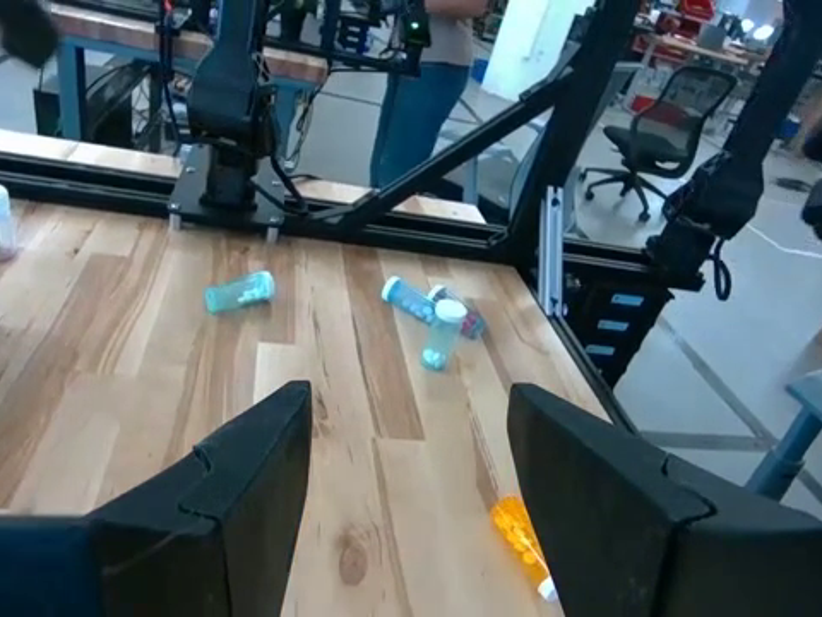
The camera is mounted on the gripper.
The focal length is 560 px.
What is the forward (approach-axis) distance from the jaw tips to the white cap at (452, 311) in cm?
Around 34.8 centimeters to go.

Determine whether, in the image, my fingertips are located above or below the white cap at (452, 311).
In the image, the fingertips are below the white cap at (452, 311).

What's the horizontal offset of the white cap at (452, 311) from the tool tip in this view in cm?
5.9 centimeters to the right.

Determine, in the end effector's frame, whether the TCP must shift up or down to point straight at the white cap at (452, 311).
The gripper should go down.

